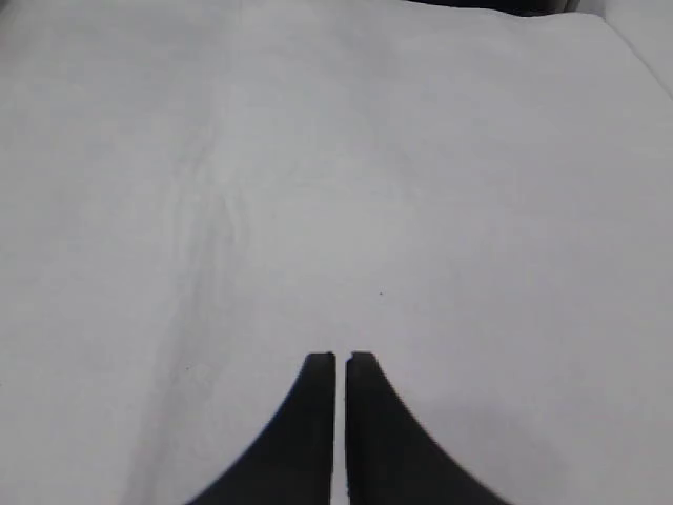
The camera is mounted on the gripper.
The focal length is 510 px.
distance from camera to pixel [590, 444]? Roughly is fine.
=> Around 22 centimetres.
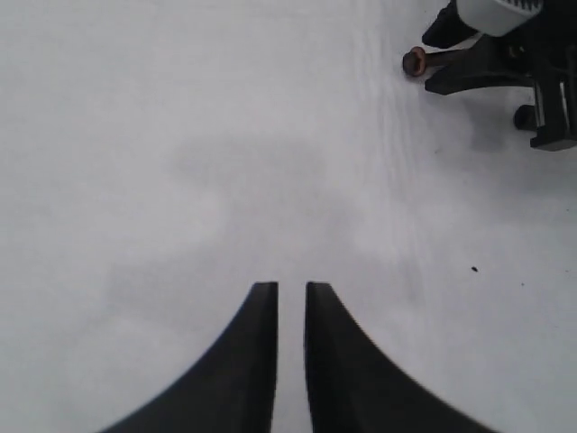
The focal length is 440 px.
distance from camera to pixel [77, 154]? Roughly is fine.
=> Around 27 centimetres.
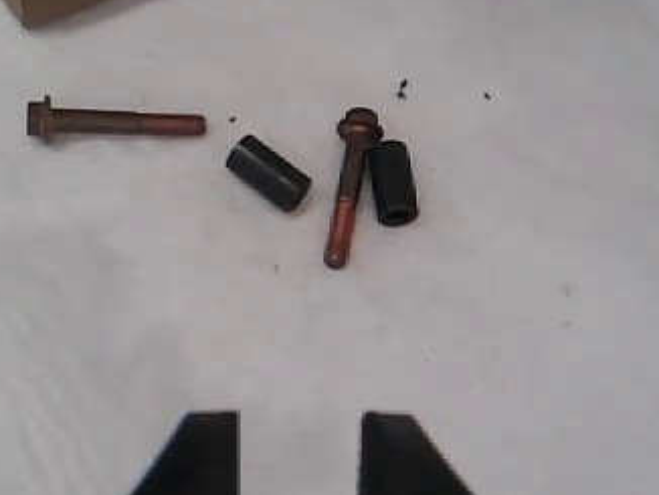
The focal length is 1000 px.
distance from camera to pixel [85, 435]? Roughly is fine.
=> Around 36 centimetres.
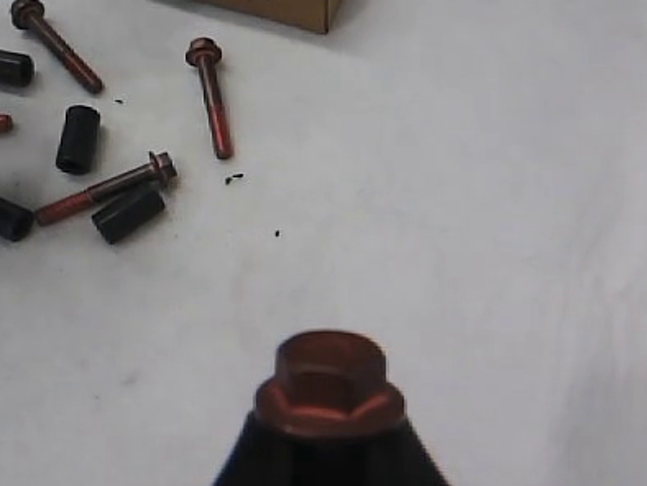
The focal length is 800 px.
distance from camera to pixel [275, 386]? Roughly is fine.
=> Around 11 centimetres.
